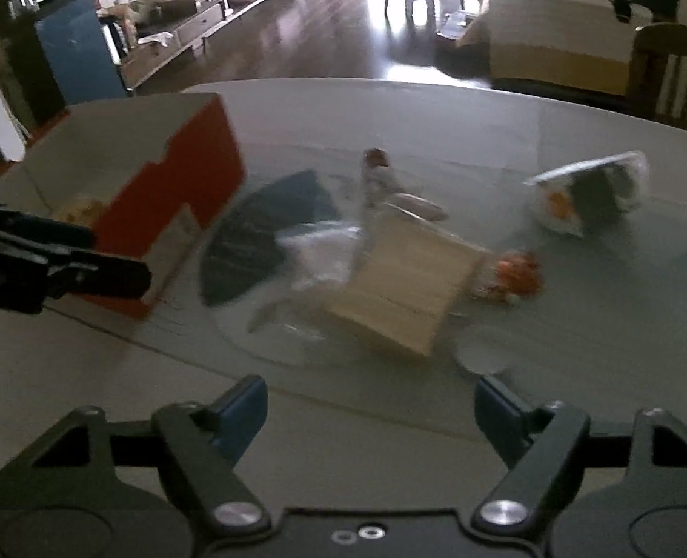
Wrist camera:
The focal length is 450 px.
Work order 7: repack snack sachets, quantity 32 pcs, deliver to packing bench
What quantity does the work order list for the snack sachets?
32 pcs
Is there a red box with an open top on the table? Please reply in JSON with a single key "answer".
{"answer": "yes"}
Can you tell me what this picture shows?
A robot gripper faces a table holding an open red and white box, a flat tan packet, clear plastic wrapping and a few other small items, with a room visible behind.
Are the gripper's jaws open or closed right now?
They are open.
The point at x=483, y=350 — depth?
About 311 millimeters from the camera.
